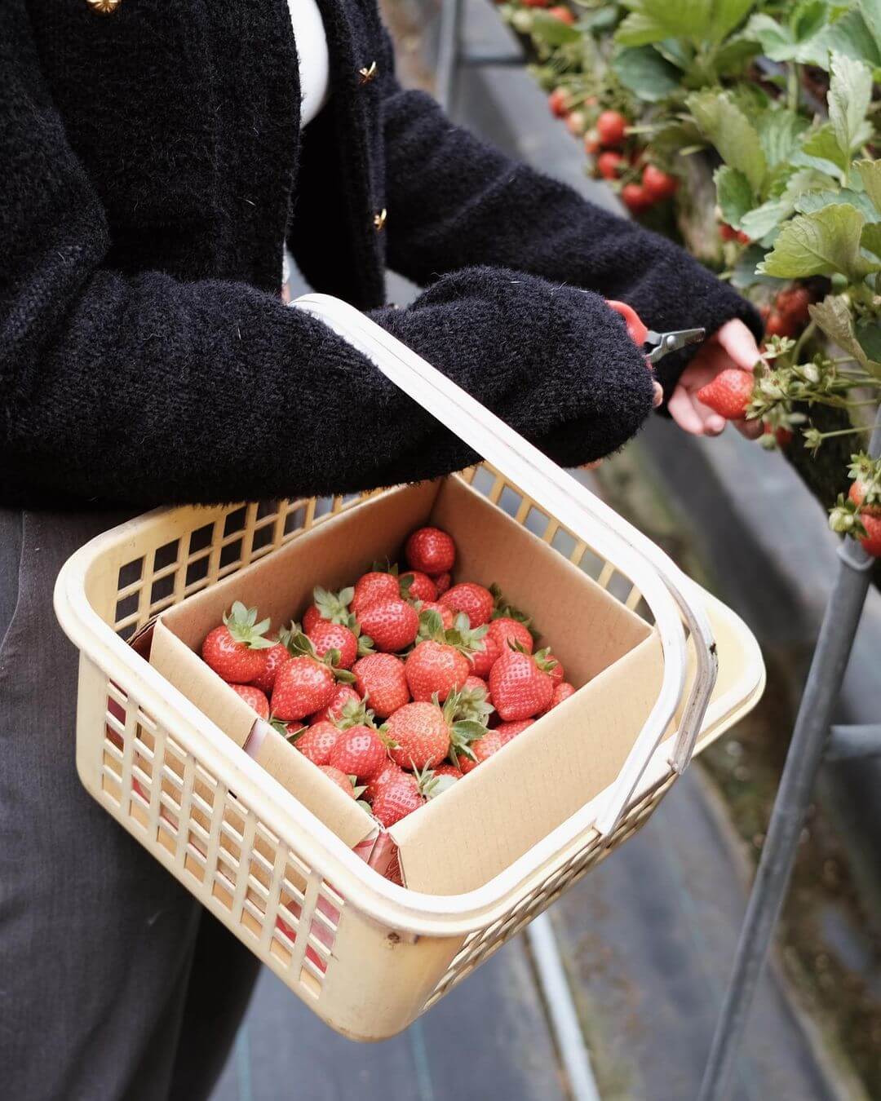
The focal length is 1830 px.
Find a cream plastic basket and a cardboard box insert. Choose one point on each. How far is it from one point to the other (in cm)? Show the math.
Cream plastic basket: at (270, 829), depth ≈ 93.9 cm
Cardboard box insert: at (498, 782), depth ≈ 99.7 cm
Offset across the image ≈ 12.0 cm
Depth offset = 99.7 - 93.9 = 5.8 cm
Straight-line distance = √(offset across the image² + depth offset²) = √(12.0² + 5.8²) = 13.3 cm
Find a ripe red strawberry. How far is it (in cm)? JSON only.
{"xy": [520, 686], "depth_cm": 111.1}
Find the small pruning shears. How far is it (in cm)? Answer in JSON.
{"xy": [653, 337], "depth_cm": 116.7}
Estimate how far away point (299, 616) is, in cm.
118.3
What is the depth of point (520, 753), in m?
1.007
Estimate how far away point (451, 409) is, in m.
0.957
